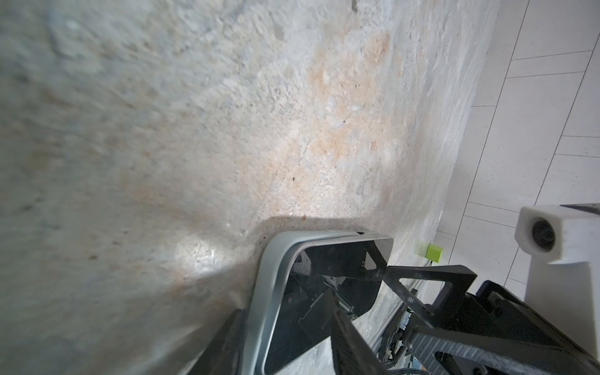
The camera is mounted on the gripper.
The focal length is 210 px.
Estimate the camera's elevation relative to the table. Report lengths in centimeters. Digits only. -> 7.1
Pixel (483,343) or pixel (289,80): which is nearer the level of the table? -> pixel (289,80)
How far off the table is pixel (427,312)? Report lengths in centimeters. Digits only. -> 5.9
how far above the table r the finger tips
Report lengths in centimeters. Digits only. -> 2.1
